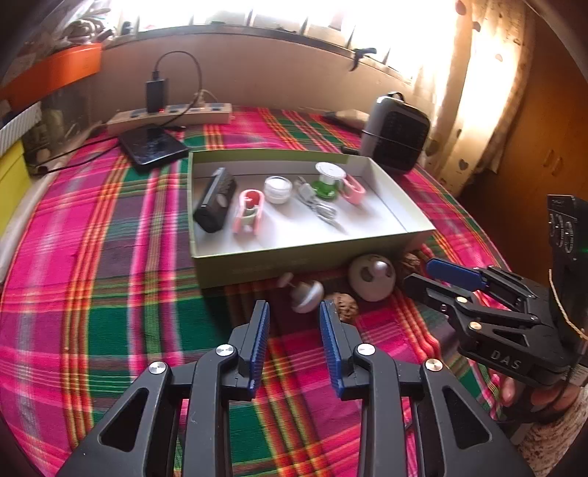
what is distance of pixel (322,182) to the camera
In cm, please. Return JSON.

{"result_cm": 25.1}

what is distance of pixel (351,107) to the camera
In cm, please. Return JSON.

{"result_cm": 57.3}

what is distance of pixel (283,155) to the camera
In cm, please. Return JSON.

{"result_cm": 25.0}

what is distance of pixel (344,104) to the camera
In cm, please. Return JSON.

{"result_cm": 56.1}

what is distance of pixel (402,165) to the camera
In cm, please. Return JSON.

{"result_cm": 35.1}

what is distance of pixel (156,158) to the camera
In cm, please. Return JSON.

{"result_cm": 23.1}

